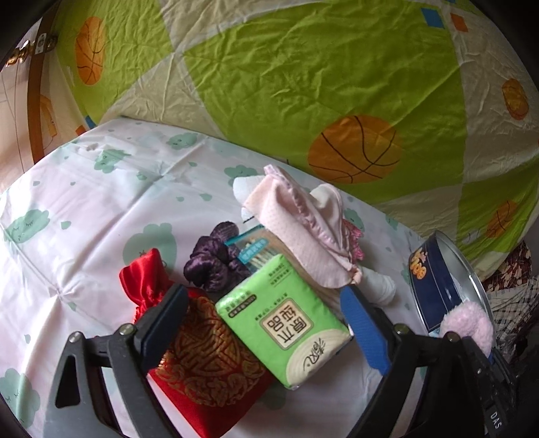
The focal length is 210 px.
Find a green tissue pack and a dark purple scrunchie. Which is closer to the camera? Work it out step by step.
Green tissue pack: at (274, 311), depth ≈ 10.4 cm
Dark purple scrunchie: at (214, 268), depth ≈ 13.3 cm
Compare the depths: 10.4 < 13.3
Closer to the camera: green tissue pack
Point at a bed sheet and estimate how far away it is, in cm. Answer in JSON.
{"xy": [130, 187], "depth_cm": 18.4}
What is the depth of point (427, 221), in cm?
37.1
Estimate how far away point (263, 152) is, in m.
0.326
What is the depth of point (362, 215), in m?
0.336
